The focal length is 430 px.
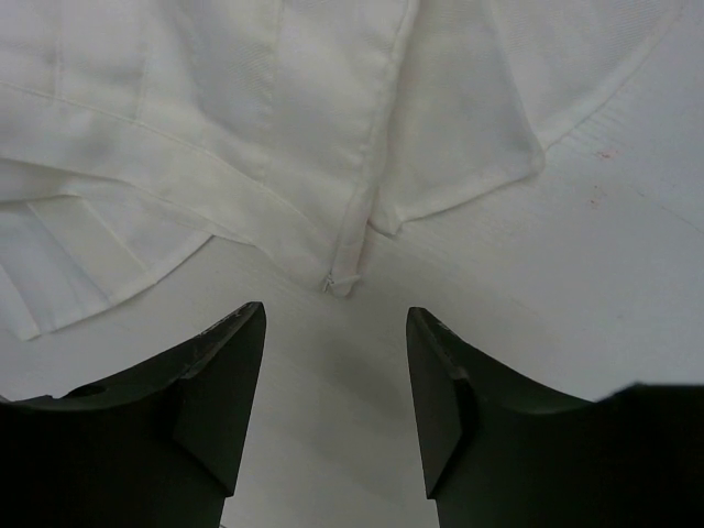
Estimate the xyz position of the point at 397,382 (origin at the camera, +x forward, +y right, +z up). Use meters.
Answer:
(0.236, 0.025, -0.061)

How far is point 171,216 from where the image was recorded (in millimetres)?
238

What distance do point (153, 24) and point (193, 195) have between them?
0.083 meters

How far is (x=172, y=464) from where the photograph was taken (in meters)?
0.076

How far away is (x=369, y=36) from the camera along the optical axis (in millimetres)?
171

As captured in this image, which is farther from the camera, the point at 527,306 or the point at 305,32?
the point at 527,306

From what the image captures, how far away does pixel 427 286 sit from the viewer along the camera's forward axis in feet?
0.728

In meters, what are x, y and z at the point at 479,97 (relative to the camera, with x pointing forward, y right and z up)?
(0.196, 0.058, 0.079)

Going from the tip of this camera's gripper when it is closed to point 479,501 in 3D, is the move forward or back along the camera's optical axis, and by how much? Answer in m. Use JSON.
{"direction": "back", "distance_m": 0.076}

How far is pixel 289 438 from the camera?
0.839 ft

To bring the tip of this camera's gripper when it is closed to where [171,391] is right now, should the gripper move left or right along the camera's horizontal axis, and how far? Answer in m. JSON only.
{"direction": "left", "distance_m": 0.026}

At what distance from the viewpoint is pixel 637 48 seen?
18.3cm

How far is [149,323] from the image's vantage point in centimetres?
25.8

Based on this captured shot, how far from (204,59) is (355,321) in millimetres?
149

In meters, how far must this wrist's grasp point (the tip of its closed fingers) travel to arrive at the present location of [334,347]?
0.093

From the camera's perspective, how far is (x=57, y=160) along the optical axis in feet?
0.752

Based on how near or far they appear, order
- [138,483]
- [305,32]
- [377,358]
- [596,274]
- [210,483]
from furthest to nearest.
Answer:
[377,358]
[596,274]
[305,32]
[210,483]
[138,483]

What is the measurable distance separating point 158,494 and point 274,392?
0.596 feet

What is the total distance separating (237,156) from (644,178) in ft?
0.634

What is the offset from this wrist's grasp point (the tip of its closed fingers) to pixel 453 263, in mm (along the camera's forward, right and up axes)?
(67, 57, 20)

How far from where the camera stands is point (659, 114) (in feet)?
0.613

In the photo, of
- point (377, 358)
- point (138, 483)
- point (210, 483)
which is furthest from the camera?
point (377, 358)

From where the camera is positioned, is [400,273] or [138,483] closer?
[138,483]

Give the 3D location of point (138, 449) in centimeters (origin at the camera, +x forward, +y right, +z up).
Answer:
(6.4, -3.2, -2.7)

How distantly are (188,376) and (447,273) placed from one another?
0.157m

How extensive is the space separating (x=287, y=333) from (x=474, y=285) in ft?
0.344

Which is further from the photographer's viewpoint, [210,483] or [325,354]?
[325,354]
